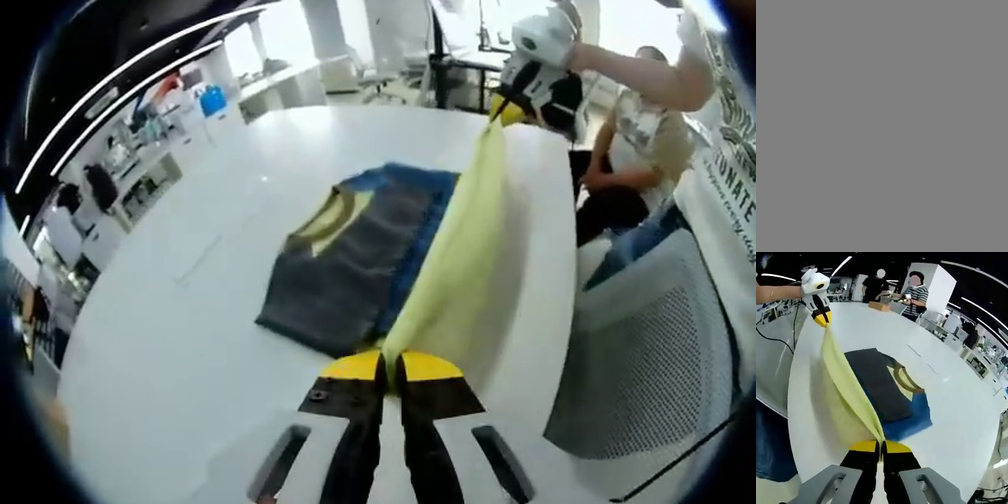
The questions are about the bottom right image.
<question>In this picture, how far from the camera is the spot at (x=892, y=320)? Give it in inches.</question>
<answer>36.4</answer>
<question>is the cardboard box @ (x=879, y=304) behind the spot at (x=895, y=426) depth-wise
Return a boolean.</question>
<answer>True</answer>
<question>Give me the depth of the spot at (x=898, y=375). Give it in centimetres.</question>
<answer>37.1</answer>
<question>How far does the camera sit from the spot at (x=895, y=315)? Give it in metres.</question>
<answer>1.190</answer>
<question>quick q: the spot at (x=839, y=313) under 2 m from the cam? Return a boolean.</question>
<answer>True</answer>
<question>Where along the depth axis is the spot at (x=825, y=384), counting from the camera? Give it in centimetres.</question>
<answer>27.4</answer>
